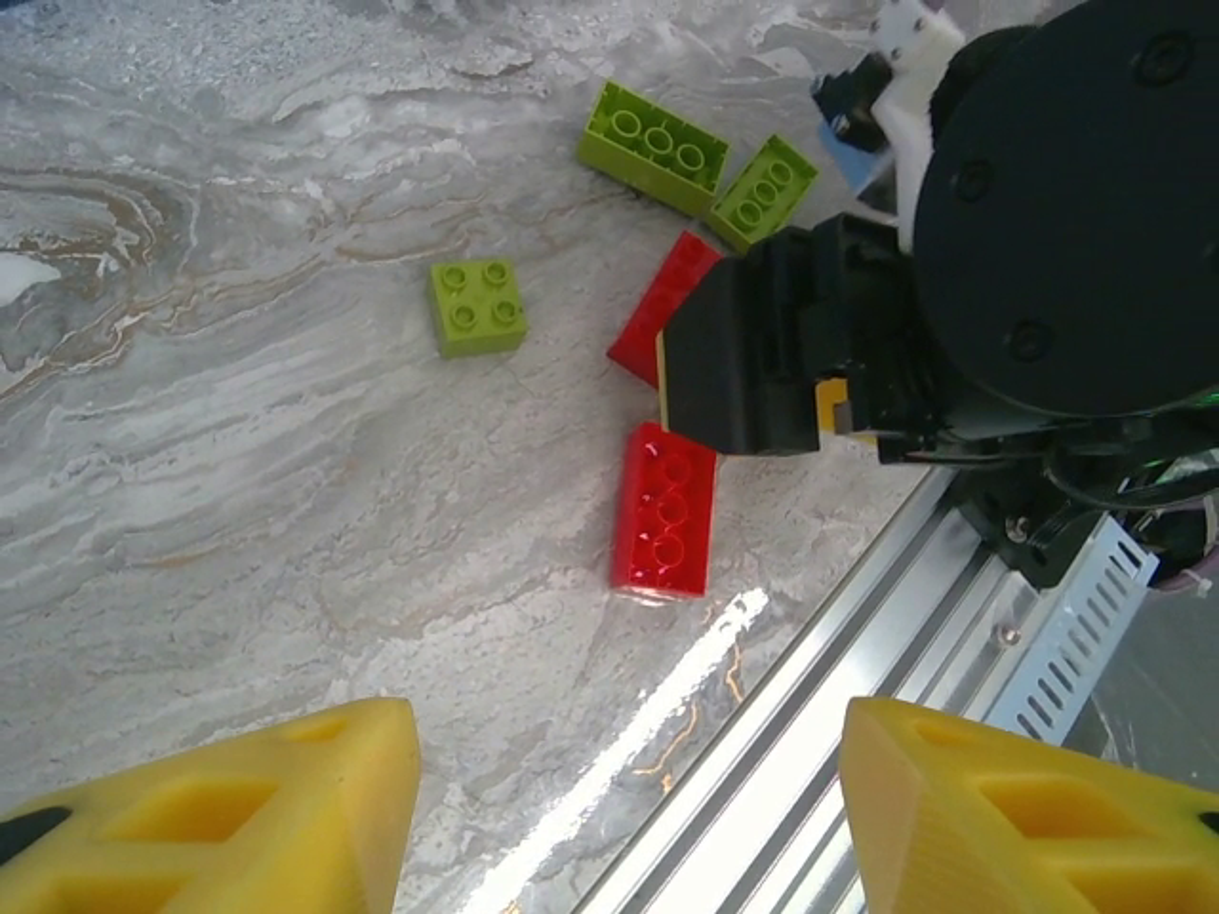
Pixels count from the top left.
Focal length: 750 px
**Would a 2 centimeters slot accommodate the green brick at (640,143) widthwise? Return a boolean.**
false

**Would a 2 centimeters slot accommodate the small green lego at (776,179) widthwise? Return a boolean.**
false

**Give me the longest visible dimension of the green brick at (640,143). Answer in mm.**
64 millimeters

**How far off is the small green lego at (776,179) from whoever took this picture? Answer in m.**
0.357 meters

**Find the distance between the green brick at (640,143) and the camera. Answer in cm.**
33.0 centimeters

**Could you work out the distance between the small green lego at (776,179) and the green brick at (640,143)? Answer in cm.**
7.2 centimeters

